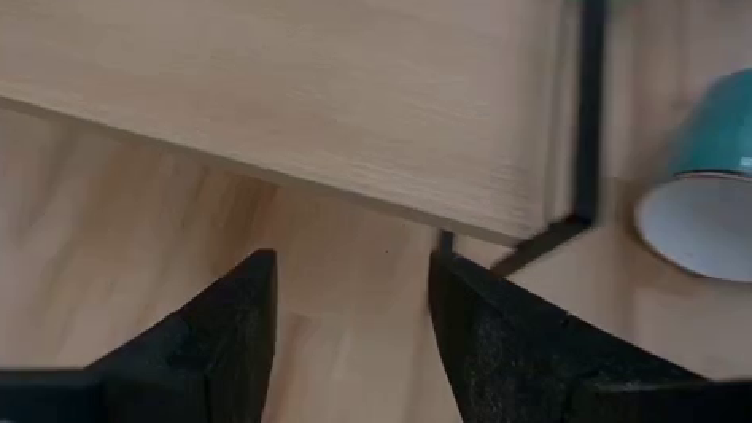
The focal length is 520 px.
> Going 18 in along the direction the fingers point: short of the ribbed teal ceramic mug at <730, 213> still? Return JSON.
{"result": false}
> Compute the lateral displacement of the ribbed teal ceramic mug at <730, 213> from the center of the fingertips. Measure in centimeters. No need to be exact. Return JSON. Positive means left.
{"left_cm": -24}
